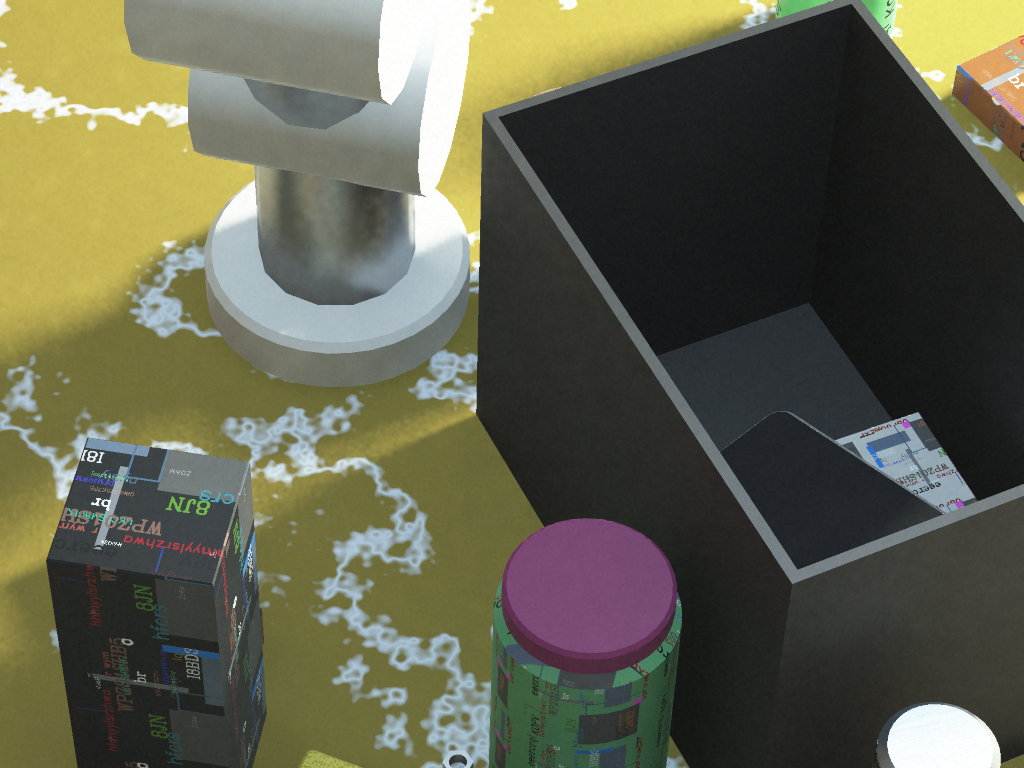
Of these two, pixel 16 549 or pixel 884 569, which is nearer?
pixel 884 569

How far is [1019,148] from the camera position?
68.56 inches

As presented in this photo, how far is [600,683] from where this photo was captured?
1.346 m

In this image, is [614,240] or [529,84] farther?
[529,84]

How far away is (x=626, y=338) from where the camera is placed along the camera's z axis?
4.484 ft

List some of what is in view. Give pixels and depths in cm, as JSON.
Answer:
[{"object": "box", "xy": [159, 609], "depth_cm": 132.1}]

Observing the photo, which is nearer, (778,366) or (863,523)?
(863,523)

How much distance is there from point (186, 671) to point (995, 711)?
0.378m

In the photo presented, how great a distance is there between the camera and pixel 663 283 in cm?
159.9

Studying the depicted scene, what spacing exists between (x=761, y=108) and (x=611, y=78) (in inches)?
3.93

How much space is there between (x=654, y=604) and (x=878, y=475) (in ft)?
0.528

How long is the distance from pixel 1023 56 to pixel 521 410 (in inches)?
16.29

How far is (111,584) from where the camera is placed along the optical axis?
131.4 cm

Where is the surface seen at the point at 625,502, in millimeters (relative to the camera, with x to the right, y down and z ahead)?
(53, 55, 1440)

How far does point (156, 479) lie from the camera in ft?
4.387

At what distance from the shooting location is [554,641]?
4.390 feet

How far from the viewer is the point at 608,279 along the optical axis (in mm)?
1575

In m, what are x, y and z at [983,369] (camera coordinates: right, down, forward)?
(0.227, -0.007, 1.499)
